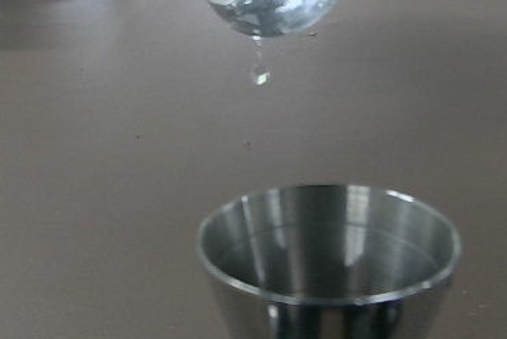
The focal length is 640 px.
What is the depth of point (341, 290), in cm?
13.5
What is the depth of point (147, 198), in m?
0.450
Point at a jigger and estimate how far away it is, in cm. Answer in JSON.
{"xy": [330, 275], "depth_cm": 13.4}
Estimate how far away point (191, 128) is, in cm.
52.8
